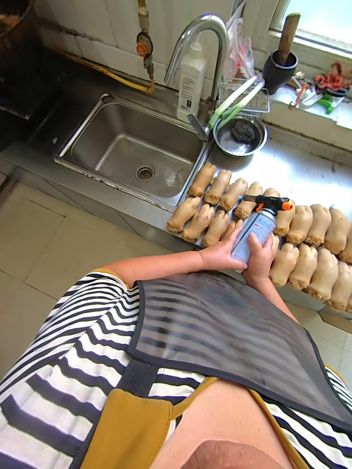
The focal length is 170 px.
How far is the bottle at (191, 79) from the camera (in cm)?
64.4
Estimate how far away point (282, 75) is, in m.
0.55
